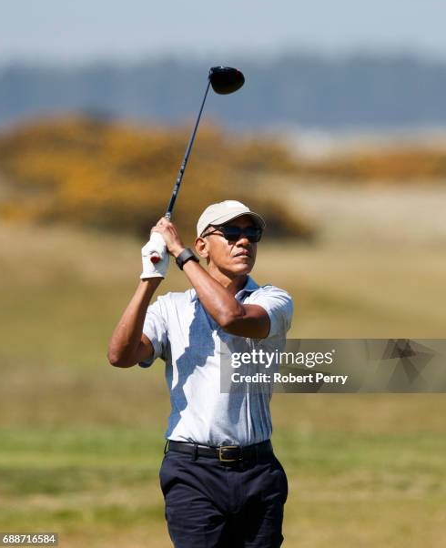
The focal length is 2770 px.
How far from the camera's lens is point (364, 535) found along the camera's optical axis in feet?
73.3

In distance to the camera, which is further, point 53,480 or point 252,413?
point 53,480

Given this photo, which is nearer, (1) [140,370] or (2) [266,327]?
(2) [266,327]

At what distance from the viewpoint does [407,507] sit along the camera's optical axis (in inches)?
991

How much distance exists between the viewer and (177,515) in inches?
458

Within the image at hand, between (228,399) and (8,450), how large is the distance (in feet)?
83.1

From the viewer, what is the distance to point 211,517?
37.9ft

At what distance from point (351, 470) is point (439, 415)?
2471cm

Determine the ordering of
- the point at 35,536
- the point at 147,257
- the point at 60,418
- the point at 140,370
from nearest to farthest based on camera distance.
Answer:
the point at 147,257, the point at 35,536, the point at 60,418, the point at 140,370

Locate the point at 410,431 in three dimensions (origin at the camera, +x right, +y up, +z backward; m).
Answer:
(3.37, -2.83, -49.75)

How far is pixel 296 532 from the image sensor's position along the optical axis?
22.7 metres

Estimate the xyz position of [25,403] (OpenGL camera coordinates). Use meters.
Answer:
(-3.92, -2.58, -55.22)

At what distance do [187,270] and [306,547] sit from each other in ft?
34.6

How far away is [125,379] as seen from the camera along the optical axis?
63.0 metres

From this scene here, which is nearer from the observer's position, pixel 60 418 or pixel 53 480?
pixel 53 480

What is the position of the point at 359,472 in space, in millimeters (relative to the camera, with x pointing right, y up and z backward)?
(1509, -2206, -30782)

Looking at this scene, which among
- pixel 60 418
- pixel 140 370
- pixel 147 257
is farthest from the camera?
pixel 140 370

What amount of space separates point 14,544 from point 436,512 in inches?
189

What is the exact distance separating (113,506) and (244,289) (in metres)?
13.2

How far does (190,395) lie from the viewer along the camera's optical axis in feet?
38.0

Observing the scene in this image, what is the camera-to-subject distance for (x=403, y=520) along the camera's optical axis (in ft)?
77.8

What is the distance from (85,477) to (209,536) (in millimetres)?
17922

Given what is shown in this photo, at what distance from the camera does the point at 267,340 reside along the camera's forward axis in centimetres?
1181
